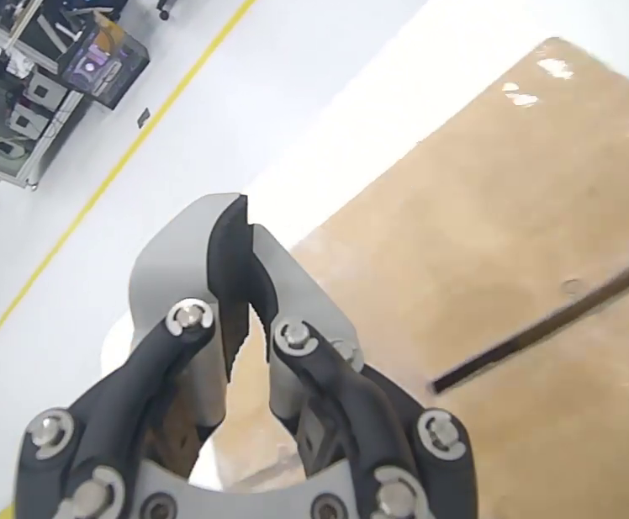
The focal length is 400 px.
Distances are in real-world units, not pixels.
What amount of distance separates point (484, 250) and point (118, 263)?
2041 millimetres

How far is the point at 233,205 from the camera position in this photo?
0.121 m

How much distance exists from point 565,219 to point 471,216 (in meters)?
0.040

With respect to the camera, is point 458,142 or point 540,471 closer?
point 540,471

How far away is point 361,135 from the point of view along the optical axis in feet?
1.603

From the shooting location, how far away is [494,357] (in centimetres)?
19.3

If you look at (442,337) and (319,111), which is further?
(319,111)

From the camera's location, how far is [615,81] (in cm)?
19.4

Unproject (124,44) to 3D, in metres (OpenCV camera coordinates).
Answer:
(-1.246, -1.433, 2.405)

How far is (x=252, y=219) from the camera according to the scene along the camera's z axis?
555mm

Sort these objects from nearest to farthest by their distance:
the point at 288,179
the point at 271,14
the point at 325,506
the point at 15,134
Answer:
the point at 325,506 → the point at 288,179 → the point at 271,14 → the point at 15,134

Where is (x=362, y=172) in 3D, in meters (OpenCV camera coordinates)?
(0.054, -0.101, 0.472)

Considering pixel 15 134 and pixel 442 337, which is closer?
pixel 442 337

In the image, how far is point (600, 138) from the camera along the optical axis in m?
0.191

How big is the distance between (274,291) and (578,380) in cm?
13.6

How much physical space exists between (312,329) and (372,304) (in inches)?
5.49

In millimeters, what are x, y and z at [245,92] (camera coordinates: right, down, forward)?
(-306, -750, 1743)

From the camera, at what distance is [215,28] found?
208.8 centimetres

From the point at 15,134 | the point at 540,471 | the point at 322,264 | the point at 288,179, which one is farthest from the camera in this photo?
the point at 15,134

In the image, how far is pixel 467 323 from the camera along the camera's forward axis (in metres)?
0.203

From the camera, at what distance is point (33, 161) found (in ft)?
9.847

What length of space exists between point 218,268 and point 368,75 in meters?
0.475

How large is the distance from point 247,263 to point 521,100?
0.179 metres
